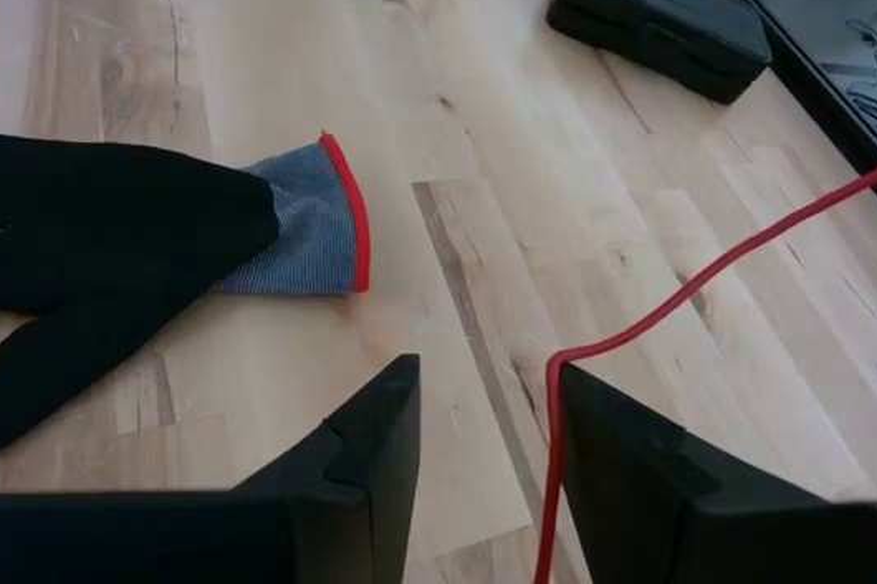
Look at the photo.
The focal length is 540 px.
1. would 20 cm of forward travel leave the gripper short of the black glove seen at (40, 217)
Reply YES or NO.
NO
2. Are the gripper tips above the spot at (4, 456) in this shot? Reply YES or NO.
YES.
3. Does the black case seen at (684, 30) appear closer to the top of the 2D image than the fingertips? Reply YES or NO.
YES.
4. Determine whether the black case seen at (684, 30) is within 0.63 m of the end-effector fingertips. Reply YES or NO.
YES
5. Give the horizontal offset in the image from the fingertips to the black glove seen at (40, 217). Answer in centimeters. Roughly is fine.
16 cm to the left, more or less.
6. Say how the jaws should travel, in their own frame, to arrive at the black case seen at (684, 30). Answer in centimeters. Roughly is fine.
It's 16 cm to the right, 9 cm up and 31 cm forward in the gripper's frame.
